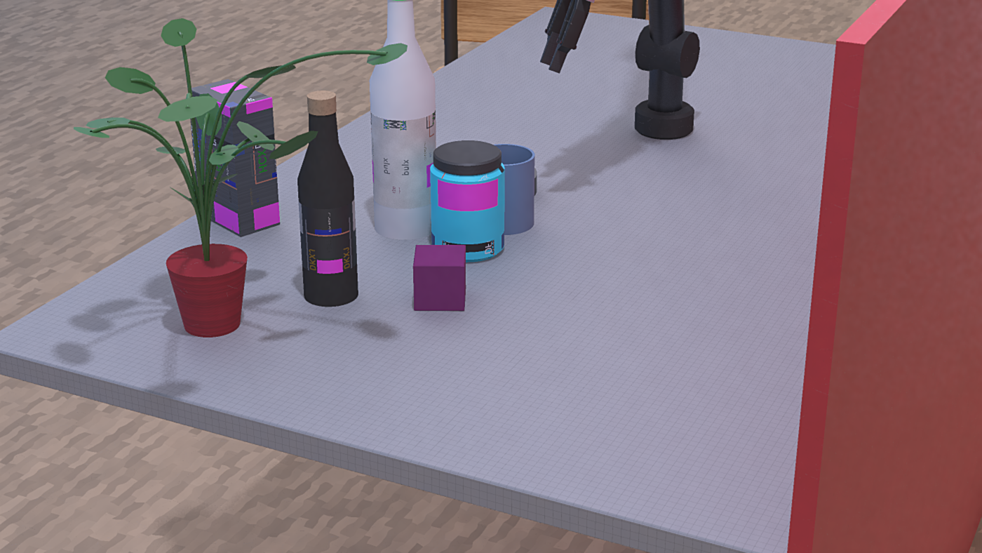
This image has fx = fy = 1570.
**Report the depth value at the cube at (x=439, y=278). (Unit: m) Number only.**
1.68

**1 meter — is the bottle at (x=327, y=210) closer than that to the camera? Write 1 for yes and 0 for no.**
0

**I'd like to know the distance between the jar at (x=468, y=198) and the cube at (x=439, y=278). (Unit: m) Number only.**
0.13

